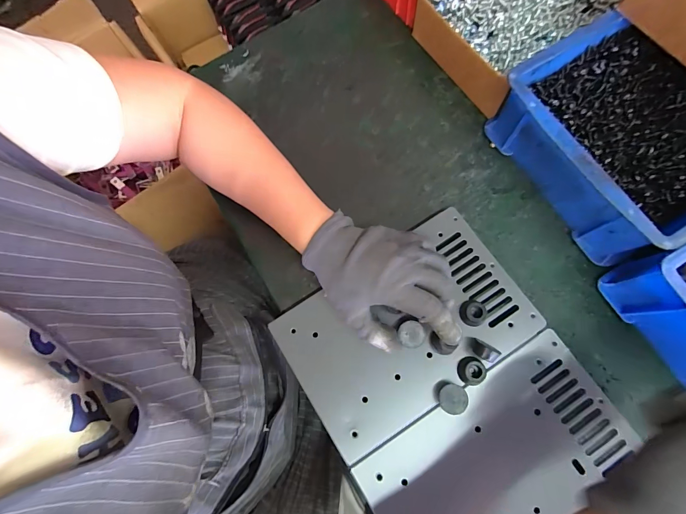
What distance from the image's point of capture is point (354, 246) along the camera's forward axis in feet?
0.986

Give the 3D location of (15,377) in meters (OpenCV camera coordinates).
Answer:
(-0.152, 0.056, 0.155)

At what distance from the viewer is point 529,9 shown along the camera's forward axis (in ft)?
1.298

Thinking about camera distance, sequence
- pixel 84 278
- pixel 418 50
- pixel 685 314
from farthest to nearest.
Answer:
pixel 418 50 → pixel 685 314 → pixel 84 278

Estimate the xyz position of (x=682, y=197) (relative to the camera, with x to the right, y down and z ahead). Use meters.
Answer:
(0.314, -0.055, 0.309)

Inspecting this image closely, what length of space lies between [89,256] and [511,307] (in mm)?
352

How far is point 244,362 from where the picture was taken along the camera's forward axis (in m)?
0.368

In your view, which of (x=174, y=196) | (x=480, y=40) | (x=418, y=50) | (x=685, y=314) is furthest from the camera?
(x=174, y=196)

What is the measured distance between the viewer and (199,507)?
323 millimetres

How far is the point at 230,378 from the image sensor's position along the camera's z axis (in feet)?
1.163

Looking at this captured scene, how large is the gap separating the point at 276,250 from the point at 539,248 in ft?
0.922

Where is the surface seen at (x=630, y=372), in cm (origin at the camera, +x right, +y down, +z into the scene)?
(27.5, 11.0, 31.9)

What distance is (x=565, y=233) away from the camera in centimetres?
35.4

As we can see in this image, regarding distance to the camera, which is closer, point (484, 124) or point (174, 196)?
point (484, 124)

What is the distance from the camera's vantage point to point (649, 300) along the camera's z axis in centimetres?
29.2

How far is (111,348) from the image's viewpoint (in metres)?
0.202

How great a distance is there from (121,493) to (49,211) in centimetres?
17.3

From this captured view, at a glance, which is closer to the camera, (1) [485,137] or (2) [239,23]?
(1) [485,137]

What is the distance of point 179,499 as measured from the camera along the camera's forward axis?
23.5cm

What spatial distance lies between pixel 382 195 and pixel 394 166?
0.123 feet

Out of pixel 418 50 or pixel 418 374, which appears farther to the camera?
pixel 418 50

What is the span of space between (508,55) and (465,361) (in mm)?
337

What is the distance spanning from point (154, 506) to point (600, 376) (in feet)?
1.258
